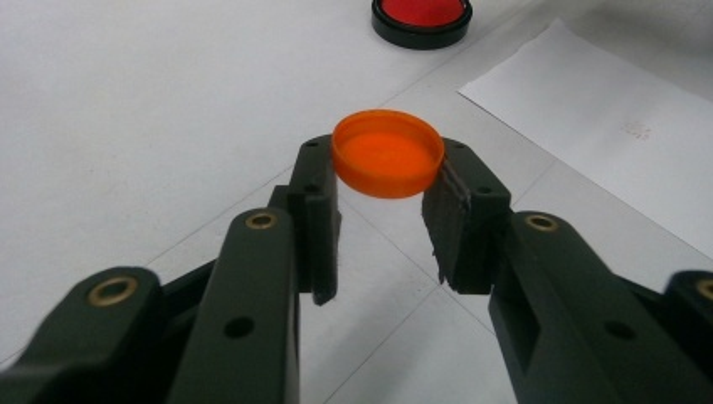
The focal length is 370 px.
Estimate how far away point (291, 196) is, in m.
0.084
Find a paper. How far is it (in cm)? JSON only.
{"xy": [617, 122], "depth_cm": 20.7}
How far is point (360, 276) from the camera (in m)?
0.155
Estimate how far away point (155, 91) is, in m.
0.218
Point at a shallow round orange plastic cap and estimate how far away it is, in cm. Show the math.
Pixel: (387, 147)
Edges: (333, 154), (443, 154)
Apparent span = 443 - 333 = 110 px
True span ~ 3.2 cm
Depth = focal length * true span / apparent span = 370 * 3.2 / 110 = 10.8 cm
